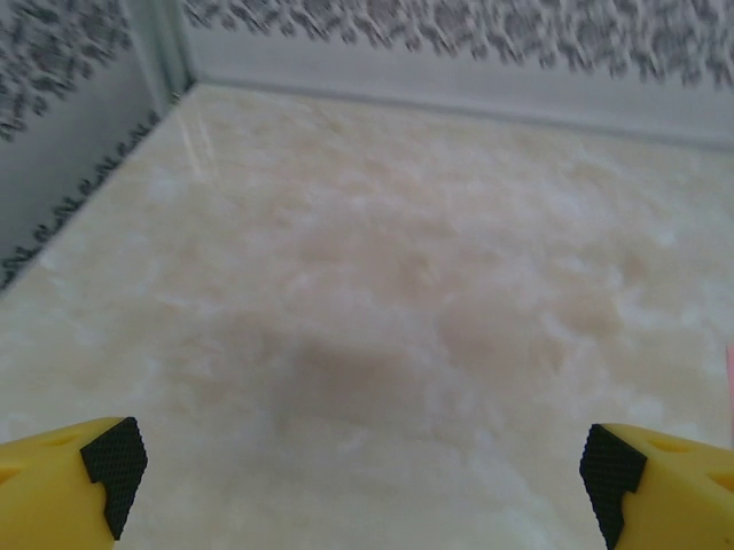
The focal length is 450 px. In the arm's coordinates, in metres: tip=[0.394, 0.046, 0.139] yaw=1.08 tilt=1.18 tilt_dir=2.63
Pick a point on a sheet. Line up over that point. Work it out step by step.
Sheet: pixel (729, 379)
Where the gripper would land: below the picture
Offset right in the picture ≈ 0.208 m
Offset up in the picture ≈ 0.086 m
Picture right, in the arm's axes = (cos(yaw), sin(yaw)) = (cos(1.08), sin(1.08)) = (0.471, 0.882)
Picture up, in the arm's axes = (-sin(yaw), cos(yaw)) = (-0.882, 0.471)
Move = offset right × picture right + offset up × picture up = 0.208 × (0.471, 0.882) + 0.086 × (-0.882, 0.471) = (0.022, 0.224) m
Target = tip + move = (0.394, 0.046) + (0.022, 0.224) = (0.416, 0.270) m
Length of the move = √(0.022² + 0.224²) = 0.225 m
Lined up to begin with (within 0.02 m)? 0.225 ≥ 0.02, so no
